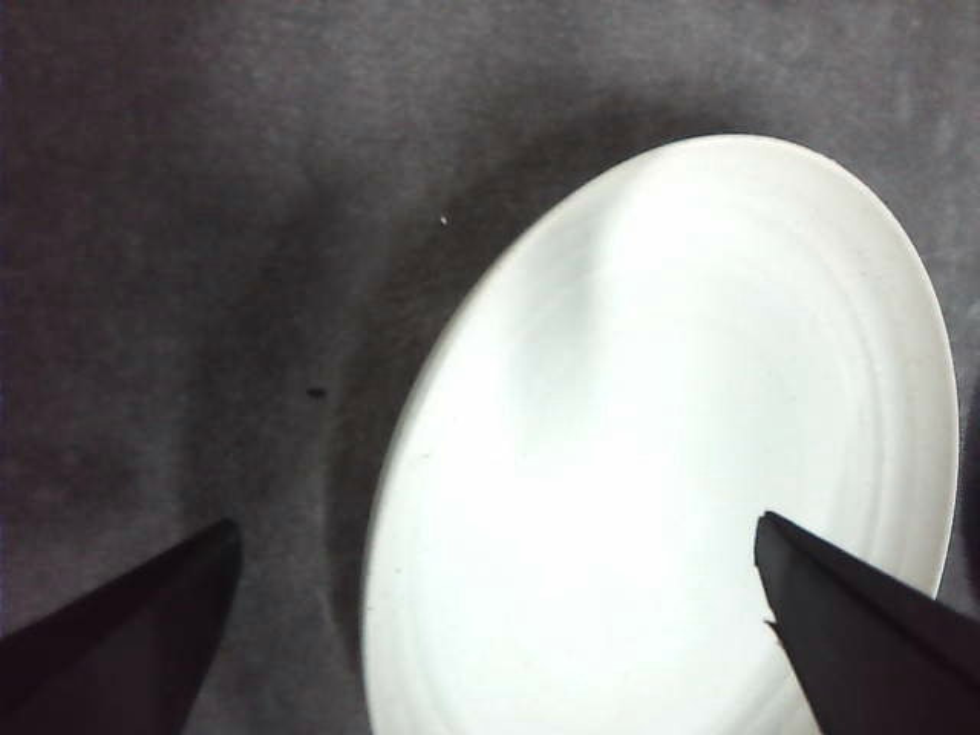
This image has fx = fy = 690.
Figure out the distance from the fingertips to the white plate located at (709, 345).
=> Approximately 105 millimetres
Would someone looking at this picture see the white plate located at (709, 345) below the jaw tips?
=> No
